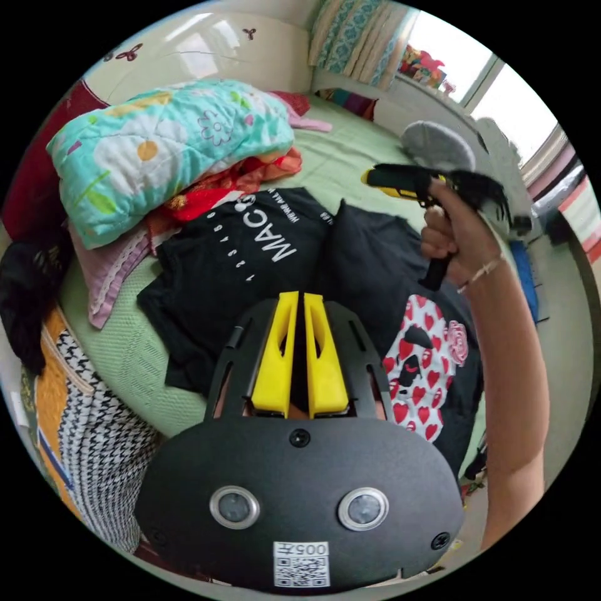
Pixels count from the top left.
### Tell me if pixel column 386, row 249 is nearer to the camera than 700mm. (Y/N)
Y.

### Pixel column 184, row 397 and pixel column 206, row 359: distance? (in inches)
Approx. 2.8in.

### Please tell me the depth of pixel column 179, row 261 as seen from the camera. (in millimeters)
Approx. 224mm.

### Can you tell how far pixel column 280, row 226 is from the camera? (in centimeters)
Approx. 28.8cm.

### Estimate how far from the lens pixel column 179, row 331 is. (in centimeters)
Approx. 21.1cm.

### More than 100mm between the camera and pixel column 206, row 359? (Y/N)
Y.

